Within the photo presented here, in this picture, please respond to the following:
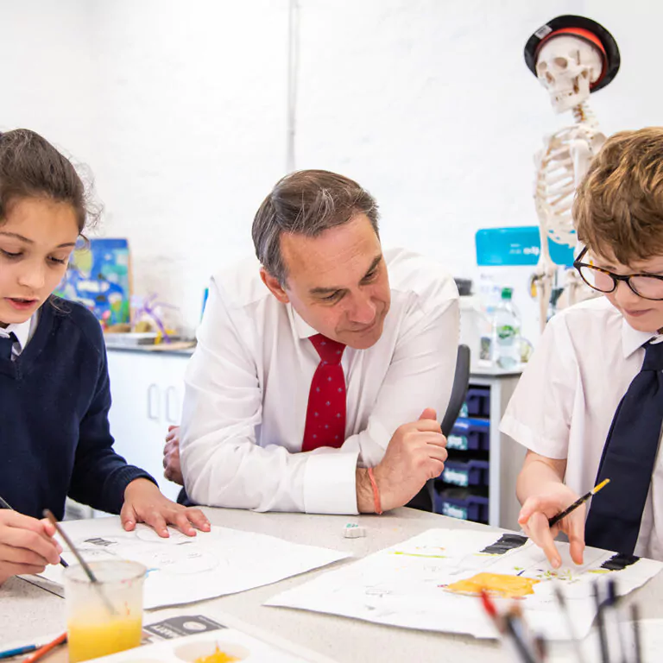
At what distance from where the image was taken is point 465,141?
3.25 metres

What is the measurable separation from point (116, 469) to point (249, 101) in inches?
116

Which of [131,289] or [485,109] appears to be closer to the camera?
[485,109]

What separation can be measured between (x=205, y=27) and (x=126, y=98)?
682mm

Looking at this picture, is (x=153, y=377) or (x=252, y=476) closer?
(x=252, y=476)

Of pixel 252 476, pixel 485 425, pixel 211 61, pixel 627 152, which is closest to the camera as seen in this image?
pixel 627 152

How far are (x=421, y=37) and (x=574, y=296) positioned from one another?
1.51 metres

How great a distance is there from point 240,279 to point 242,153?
249cm

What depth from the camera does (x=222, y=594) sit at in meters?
0.97

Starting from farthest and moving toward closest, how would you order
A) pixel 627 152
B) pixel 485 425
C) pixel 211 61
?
pixel 211 61 > pixel 485 425 > pixel 627 152

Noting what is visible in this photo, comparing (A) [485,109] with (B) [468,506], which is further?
(A) [485,109]

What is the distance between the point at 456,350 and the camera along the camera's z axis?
171 centimetres

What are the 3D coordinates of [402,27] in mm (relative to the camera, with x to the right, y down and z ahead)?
(317, -1353, 3434)

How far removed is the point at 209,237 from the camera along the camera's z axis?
4.20 m

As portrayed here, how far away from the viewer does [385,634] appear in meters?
0.85

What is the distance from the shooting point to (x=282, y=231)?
1528 millimetres

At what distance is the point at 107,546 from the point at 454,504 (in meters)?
1.72

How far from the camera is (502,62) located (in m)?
3.14

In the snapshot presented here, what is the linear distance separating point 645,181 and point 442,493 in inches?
68.7

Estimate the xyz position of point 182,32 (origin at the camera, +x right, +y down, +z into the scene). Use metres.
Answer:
(-0.83, -1.66, 4.29)

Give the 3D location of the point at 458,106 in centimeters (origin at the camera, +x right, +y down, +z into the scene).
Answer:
(54, -95, 327)

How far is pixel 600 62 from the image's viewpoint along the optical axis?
2.49 m

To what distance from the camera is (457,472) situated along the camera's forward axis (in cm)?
266
